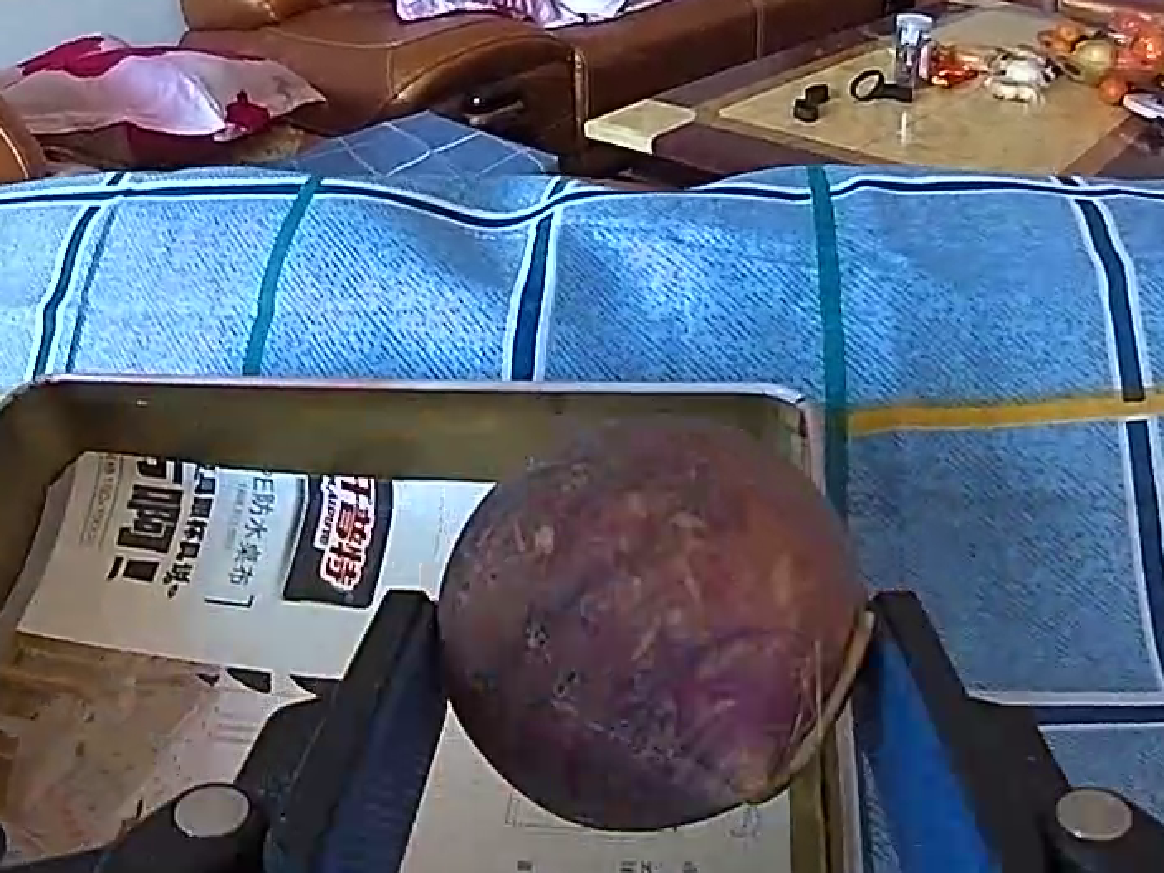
### 30 mm of clearance, enough for the dark brown round fruit? True or false?
false

### Estimate how far from the lens the dark brown round fruit is. [mm]
about 99 mm

